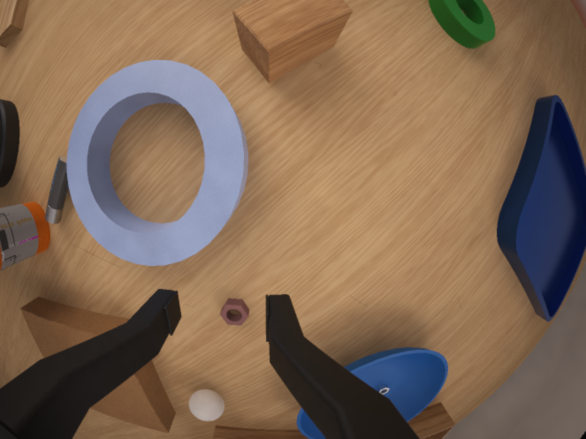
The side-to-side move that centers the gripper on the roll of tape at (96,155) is 0.09 meters left.
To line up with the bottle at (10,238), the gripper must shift left.
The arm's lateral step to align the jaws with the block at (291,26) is 0.03 meters right.
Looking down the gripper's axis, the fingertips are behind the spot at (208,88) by 0.03 meters.
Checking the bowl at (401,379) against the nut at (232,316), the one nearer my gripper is the nut.
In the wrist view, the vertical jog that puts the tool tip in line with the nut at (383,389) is 0.13 meters down.
